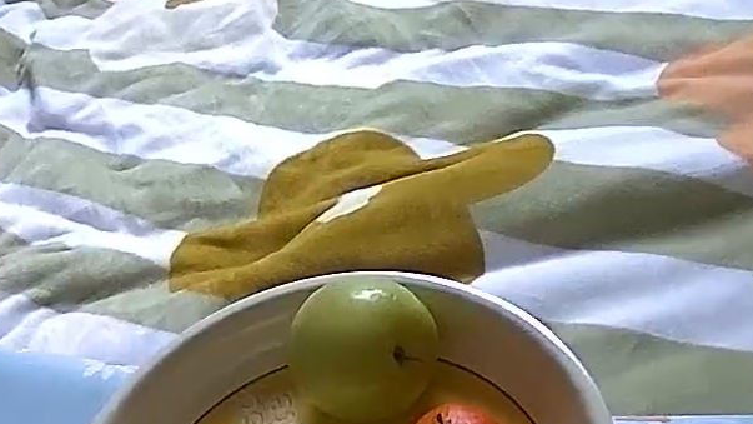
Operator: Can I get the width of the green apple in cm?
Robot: roughly 5.6 cm
